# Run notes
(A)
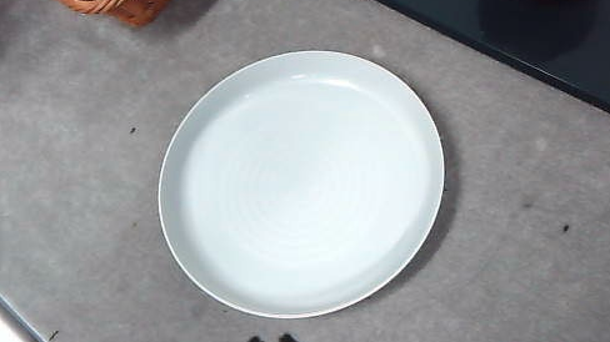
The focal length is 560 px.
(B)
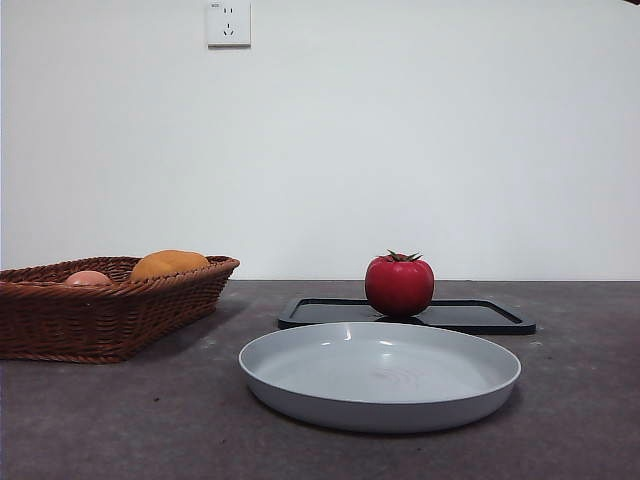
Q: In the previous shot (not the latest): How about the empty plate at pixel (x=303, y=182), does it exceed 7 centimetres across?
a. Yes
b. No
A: a
